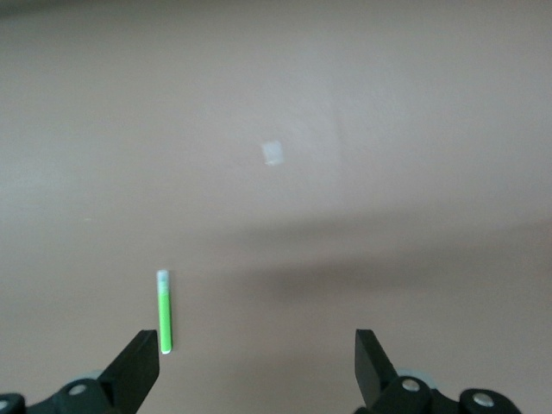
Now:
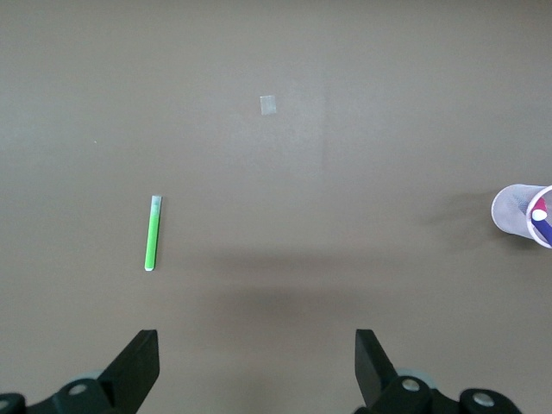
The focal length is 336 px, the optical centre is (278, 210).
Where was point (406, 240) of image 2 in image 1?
[456, 286]
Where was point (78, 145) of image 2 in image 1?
[69, 225]
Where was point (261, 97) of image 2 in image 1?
[264, 145]
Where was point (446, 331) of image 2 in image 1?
[519, 386]
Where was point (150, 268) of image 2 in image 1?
[167, 350]
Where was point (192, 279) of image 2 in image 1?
[215, 356]
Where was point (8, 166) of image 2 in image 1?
[0, 257]
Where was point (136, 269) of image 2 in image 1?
hidden
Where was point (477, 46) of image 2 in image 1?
[515, 46]
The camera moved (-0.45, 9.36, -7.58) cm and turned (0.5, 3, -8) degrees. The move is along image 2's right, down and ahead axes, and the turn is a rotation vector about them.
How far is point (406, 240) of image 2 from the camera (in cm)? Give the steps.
Same point in image 1: (456, 286)
Lens distortion: small
With the camera's turn undone = (456, 286) rotated by (-0.5, -3, 8) degrees = (422, 309)
Parallax in y = 309 − 240 = 69 px
Pixels from centre = 309 − 210 = 99 px
Depth = (focal length × move down − pixels from centre × move ahead) / parallax = (336 × 9.36 − 99 × (-7.58)) / 69 = (3144.96 − (-750.42)) / 69 = 3895.38 / 69 = 56.5 cm
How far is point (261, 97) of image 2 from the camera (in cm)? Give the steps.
Same point in image 1: (264, 145)
Lens distortion: small
With the camera's turn undone = (264, 145) rotated by (-0.5, -3, 8) degrees = (255, 145)
Parallax in y = 145 − 97 = 48 px
Pixels from centre = 145 − 210 = -65 px
Depth = (focal length × move down − pixels from centre × move ahead) / parallax = (336 × 9.36 − (-65) × (-7.58)) / 48 = (3144.96 − 492.7) / 48 = 2652.26 / 48 = 55.3 cm
